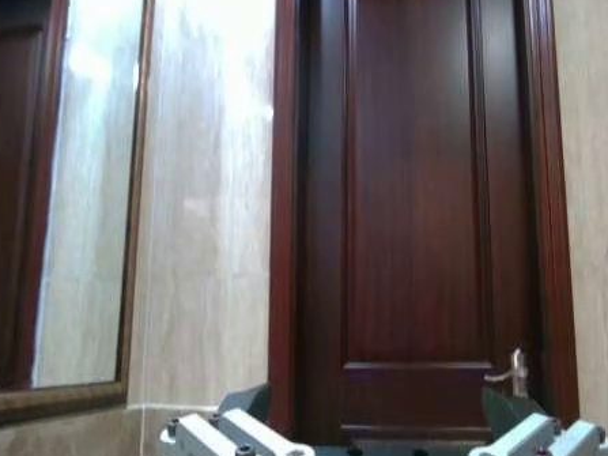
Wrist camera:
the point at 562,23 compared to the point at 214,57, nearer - the point at 562,23
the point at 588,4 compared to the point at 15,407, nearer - the point at 15,407
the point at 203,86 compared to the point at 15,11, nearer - the point at 203,86
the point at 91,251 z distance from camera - 1.5 meters
